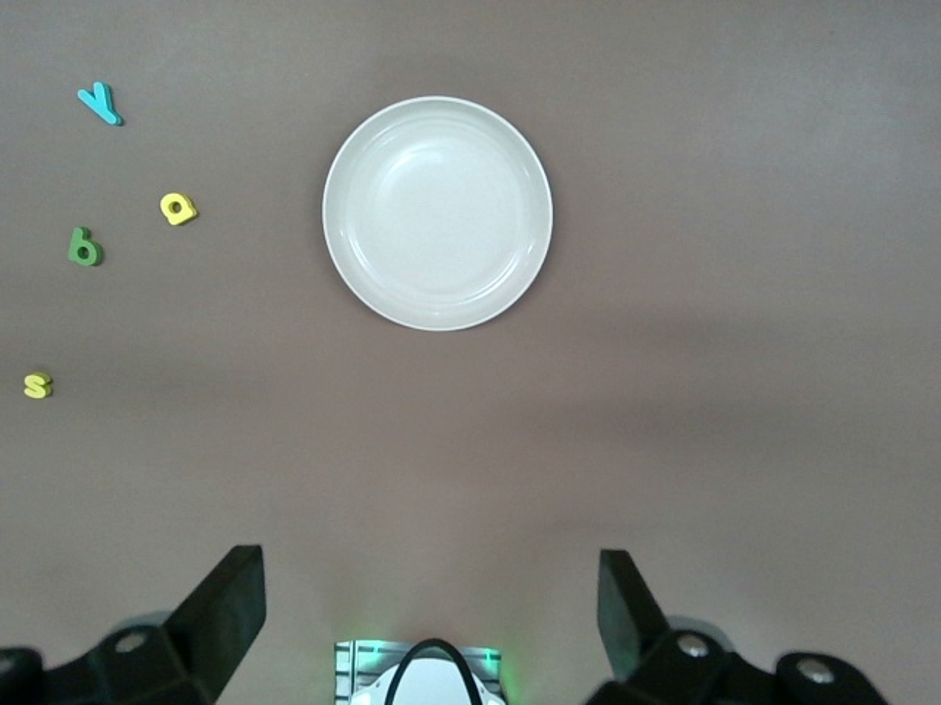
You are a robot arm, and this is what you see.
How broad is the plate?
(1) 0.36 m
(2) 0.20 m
2
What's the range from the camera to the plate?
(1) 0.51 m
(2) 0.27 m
1
